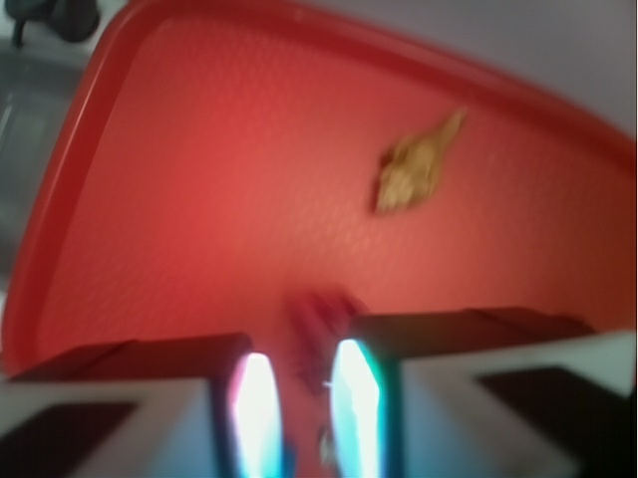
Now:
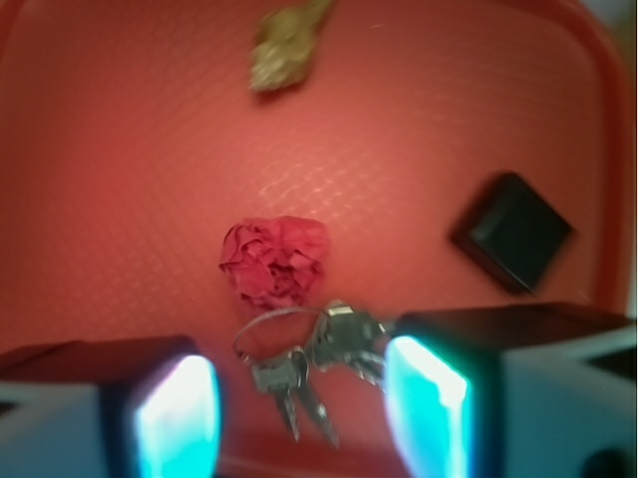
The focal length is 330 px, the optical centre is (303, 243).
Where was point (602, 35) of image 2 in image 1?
out of view
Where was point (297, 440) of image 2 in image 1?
out of view
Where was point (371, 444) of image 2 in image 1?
out of view
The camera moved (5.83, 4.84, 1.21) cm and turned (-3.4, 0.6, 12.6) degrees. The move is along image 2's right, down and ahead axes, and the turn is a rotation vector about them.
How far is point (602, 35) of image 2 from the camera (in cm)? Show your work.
In image 1: out of view, so can't triangulate
Estimated depth ≈ 16.4 cm
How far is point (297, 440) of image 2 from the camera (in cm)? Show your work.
In image 1: out of view, so can't triangulate
Estimated depth ≈ 17.4 cm
